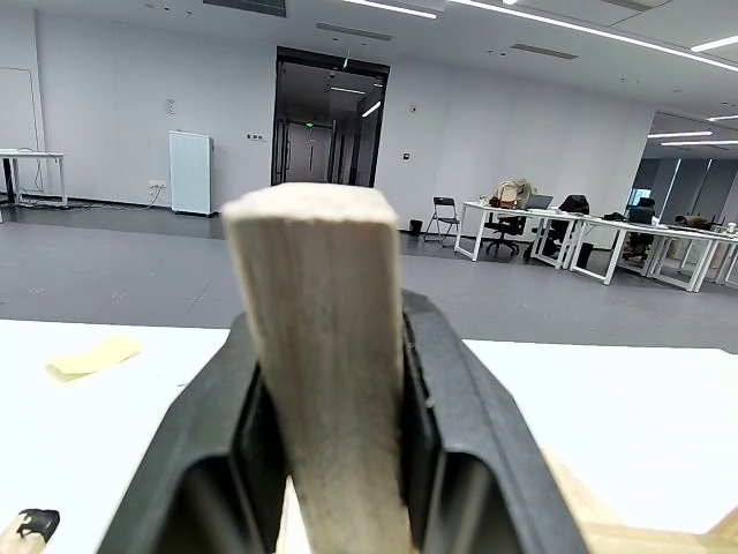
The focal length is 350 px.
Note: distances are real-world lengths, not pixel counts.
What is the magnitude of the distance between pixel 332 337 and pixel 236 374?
0.062ft

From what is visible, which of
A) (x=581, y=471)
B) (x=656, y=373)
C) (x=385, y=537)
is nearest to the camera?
(x=385, y=537)

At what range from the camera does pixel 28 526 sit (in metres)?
0.200

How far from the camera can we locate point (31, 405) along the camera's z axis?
0.307 metres

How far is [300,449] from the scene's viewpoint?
6.6cm

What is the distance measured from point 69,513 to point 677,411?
1.945 feet

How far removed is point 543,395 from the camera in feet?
1.341

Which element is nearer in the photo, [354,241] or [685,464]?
[354,241]

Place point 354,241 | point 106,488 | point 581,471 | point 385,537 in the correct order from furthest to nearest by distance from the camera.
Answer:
point 581,471, point 106,488, point 385,537, point 354,241

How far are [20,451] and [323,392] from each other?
33.9cm

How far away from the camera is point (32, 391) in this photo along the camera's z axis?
1.063 ft

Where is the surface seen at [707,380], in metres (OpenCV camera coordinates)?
(0.493, 0.133, 0.494)

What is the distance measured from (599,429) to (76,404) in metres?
0.508

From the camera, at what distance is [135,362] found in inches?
15.07

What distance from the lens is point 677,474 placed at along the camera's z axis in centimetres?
31.5

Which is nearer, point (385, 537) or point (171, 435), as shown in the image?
point (171, 435)

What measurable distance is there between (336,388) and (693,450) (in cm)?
47.0

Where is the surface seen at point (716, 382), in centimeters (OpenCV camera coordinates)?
(50.3, 13.6, 49.0)

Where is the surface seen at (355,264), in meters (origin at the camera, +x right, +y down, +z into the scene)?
(-0.001, -0.003, 0.054)

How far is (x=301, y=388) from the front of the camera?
0.061 m

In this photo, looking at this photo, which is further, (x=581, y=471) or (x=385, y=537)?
(x=581, y=471)

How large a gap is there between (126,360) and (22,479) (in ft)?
0.516

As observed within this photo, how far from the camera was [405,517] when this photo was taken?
73mm
